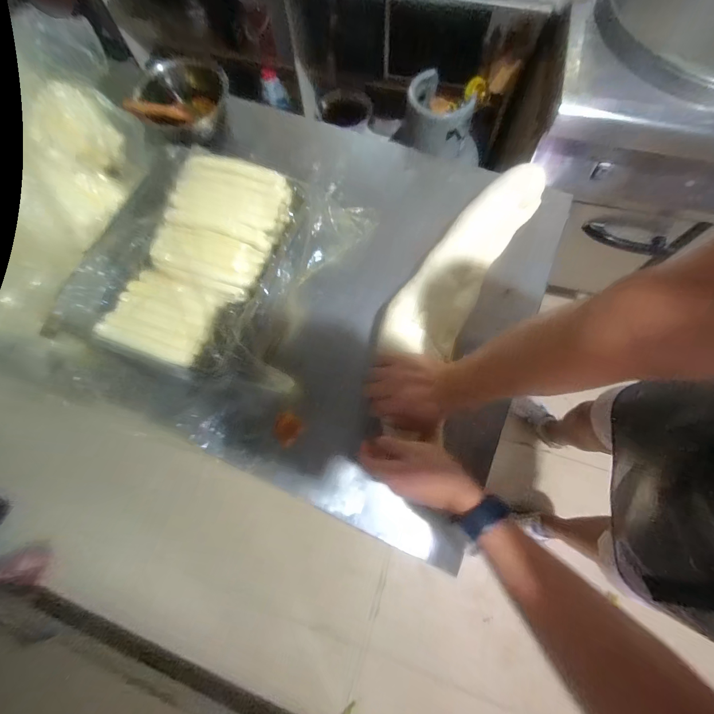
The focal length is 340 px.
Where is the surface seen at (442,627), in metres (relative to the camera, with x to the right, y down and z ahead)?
(0.286, 0.901, 1.118)

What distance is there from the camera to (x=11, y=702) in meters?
0.777

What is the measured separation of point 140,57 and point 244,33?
571 millimetres

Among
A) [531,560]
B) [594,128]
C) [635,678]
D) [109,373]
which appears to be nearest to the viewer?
[635,678]

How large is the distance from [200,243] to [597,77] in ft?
3.240

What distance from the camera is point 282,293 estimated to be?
1.861 ft

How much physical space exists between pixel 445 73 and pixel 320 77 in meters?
0.498

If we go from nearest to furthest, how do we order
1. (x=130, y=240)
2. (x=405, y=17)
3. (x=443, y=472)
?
(x=443, y=472)
(x=130, y=240)
(x=405, y=17)

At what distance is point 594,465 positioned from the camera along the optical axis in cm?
115.0

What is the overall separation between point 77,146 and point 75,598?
1.346m

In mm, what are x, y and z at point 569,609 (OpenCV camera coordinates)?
(191, 226, 300)

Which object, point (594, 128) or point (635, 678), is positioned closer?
point (635, 678)

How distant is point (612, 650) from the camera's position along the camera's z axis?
27.5 centimetres

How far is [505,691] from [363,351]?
120.3 cm

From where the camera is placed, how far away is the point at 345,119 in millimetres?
1501

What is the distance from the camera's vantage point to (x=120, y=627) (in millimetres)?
1084

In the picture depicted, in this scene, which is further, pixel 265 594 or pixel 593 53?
pixel 265 594

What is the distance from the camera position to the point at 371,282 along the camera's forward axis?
63.4cm

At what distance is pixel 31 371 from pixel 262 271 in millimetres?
428

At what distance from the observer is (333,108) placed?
145.7 cm

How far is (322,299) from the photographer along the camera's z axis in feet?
2.025

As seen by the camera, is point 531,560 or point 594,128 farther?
point 594,128

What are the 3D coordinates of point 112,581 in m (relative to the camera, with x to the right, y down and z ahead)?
(-0.786, 0.720, 1.076)
